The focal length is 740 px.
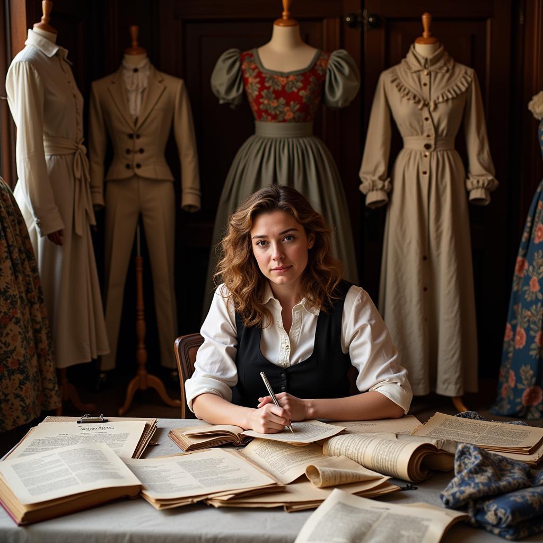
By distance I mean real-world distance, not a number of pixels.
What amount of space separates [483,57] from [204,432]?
2.92m

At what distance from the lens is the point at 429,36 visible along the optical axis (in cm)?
337

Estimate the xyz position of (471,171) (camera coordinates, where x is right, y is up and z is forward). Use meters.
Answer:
(0.91, 0.46, 3.40)

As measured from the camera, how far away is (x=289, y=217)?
195 cm

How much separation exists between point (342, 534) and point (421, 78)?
2.65 meters

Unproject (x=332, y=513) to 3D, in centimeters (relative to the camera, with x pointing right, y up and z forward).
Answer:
(9, -37, 113)

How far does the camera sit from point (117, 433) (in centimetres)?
153

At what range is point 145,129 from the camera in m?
3.48

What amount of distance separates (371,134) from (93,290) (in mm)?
1450

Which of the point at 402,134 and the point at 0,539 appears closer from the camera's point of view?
the point at 0,539

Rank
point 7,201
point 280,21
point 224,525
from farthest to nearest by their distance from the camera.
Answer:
point 280,21 > point 7,201 > point 224,525

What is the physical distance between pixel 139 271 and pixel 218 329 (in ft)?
5.27

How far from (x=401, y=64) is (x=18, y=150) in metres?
1.72

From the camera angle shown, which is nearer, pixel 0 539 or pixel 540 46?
pixel 0 539

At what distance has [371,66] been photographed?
12.3 ft

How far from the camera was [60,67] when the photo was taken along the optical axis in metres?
3.09

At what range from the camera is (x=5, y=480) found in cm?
124

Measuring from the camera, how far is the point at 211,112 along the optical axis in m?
3.87

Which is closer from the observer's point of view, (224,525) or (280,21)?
(224,525)

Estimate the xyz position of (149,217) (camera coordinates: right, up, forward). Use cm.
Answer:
(-58, 26, 355)

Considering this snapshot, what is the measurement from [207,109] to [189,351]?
6.99 ft

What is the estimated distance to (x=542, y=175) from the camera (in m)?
3.74

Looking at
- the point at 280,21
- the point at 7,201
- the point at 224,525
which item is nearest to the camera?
the point at 224,525
